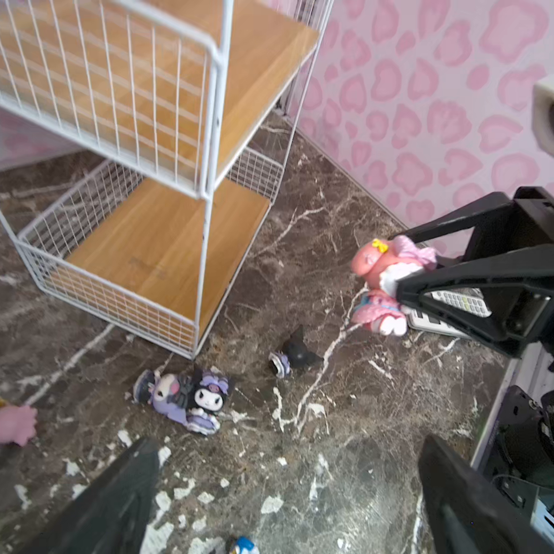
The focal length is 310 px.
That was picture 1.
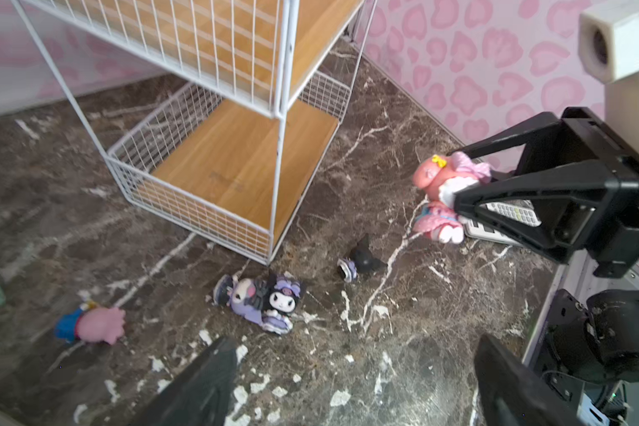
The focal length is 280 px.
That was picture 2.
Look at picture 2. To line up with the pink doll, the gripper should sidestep right.
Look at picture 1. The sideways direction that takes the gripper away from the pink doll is left.
